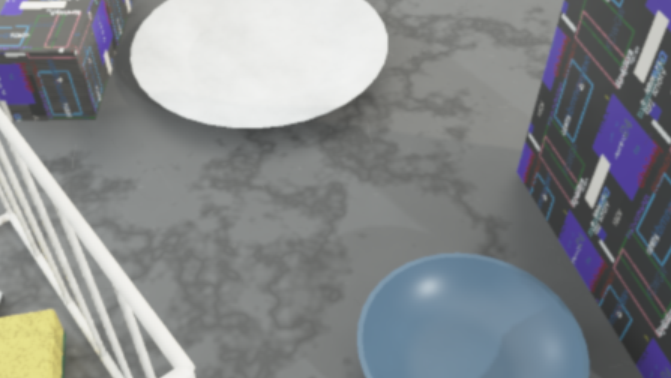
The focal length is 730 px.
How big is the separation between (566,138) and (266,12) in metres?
0.320

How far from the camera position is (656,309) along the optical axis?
0.404 metres

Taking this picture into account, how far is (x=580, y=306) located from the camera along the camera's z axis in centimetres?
46.2

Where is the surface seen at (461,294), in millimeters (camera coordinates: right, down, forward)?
(76, 64, 453)

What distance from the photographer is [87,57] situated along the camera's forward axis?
553 mm

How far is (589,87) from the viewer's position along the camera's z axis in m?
0.425

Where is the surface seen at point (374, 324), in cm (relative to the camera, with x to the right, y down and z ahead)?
(2.2, 7.8, 42.7)

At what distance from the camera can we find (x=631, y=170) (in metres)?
0.402

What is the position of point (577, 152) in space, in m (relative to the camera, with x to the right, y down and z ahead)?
(0.144, -0.022, 0.452)

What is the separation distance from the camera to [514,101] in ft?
1.943

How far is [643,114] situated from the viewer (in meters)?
0.382

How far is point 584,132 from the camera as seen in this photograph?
439 millimetres

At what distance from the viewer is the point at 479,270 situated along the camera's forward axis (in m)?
0.451
